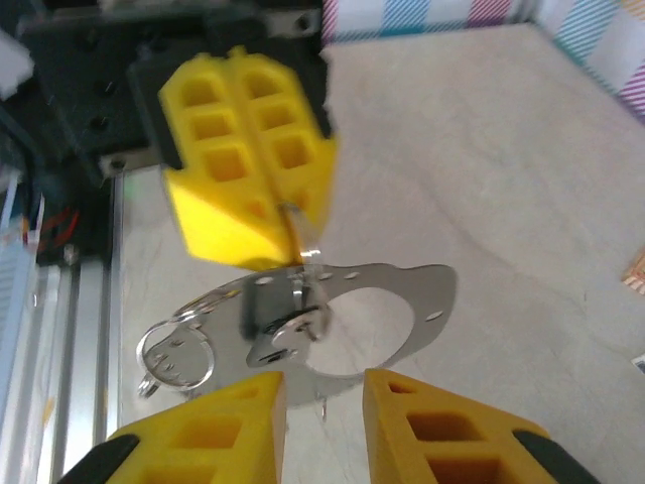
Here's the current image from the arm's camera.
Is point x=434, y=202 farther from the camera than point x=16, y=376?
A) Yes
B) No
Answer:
A)
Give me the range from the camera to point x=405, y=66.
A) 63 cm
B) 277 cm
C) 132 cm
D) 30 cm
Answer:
A)
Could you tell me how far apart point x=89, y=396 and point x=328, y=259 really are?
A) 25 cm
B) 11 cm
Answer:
A)
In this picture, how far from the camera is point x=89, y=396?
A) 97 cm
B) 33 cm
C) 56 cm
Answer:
B)
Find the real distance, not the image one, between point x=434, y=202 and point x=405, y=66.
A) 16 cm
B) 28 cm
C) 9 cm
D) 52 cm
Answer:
B)
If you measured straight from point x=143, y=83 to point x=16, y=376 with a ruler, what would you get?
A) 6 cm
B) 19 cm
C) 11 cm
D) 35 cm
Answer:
D)
